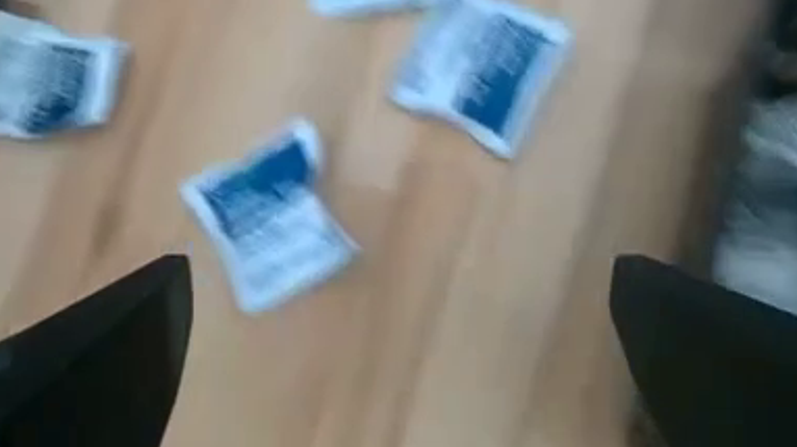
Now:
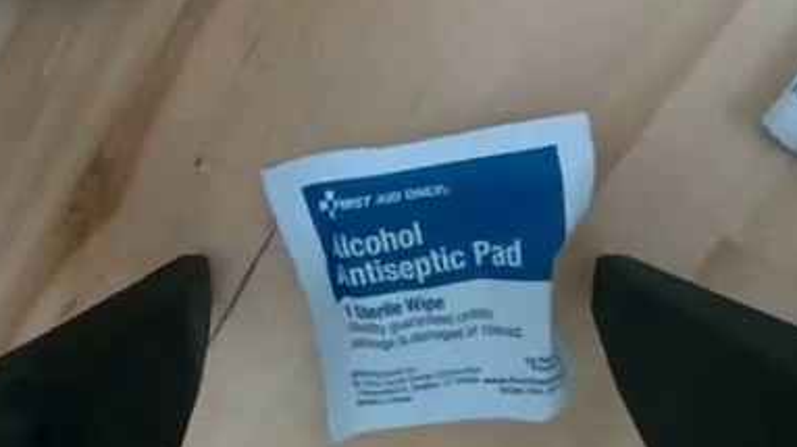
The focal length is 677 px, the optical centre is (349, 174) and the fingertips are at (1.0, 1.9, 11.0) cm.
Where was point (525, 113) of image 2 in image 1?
[287, 129]
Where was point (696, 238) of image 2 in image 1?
[389, 165]
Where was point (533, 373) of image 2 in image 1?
[324, 242]
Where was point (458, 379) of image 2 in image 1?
[293, 260]
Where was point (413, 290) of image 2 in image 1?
[262, 223]
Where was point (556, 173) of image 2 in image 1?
[299, 144]
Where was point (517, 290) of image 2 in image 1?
[304, 205]
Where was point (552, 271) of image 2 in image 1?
[313, 191]
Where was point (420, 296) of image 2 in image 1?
[265, 225]
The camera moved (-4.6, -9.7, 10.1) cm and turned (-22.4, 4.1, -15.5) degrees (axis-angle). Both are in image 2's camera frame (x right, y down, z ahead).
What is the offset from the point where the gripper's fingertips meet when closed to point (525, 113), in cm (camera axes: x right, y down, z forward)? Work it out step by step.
In image 1: (287, 129)
Lens distortion: small
Corrected for the turn = (287, 129) rotated by (22.4, -4.1, 15.5) degrees = (283, -183)
Parallax in y = -183 − 113 = -296 px
Pixels from centre = -183 − 174 = -357 px
Depth = (focal length × move down − pixels from centre × move ahead) ÷ parallax = (677 × (-9.7) − (-357) × 10.1) ÷ (-296) = (-6566.9 − (-3605.7)) ÷ (-296) = -2961.2 ÷ (-296) = 10.0 cm
Right of the camera = (x − centre x) × depth ÷ focal length = (525 − 349) × 10.0 ÷ 677 = 2.6 cm
Down from the camera = (y − centre y) × depth ÷ focal length = (113 − 174) × 10.0 ÷ 677 = -0.9 cm
Offset = (right, down, depth) − fingertips = (2.6, -0.9, 10.0) − (1.0, 1.9, 11.0) = (1.6, -2.8, -1.0) cm
Between the fingers? no
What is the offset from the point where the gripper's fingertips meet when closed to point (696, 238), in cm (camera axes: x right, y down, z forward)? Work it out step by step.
In image 1: (389, 165)
Lens distortion: small
Corrected for the turn = (389, 165) rotated by (22.4, -4.1, 15.5) degrees = (381, -106)
Parallax in y = -106 − 238 = -344 px
Pixels from centre = -106 − 174 = -280 px
Depth = (focal length × move down − pixels from centre × move ahead) ÷ parallax = (677 × (-9.7) − (-280) × 10.1) ÷ (-344) = (-6566.9 − (-2828)) ÷ (-344) = -3738.9 ÷ (-344) = 10.9 cm
Right of the camera = (x − centre x) × depth ÷ focal length = (696 − 349) × 10.9 ÷ 677 = 5.6 cm
Down from the camera = (y − centre y) × depth ÷ focal length = (238 − 174) × 10.9 ÷ 677 = 1.0 cm
Offset = (right, down, depth) − fingertips = (5.6, 1.0, 10.9) − (1.0, 1.9, 11.0) = (4.6, -0.9, -0.1) cm
Between the fingers? maybe
